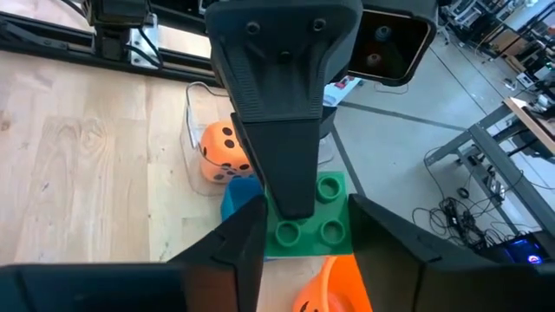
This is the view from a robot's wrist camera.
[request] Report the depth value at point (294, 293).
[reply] Point (294, 293) sits 439 mm from the camera.
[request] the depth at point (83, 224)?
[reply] Along the camera's viewing axis, point (83, 224) is 363 mm out.
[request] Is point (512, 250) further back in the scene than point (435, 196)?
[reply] No.
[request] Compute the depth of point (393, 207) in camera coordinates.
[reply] The camera's distance to point (393, 207) comes out to 2040 mm.
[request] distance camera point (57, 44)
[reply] The z-distance from the camera to point (57, 44) is 476 mm.
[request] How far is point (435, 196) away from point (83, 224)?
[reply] The real-world distance between point (435, 196) and point (83, 224) is approximately 2578 mm.
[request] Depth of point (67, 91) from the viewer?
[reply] Seen from the camera, point (67, 91) lies at a depth of 461 mm.
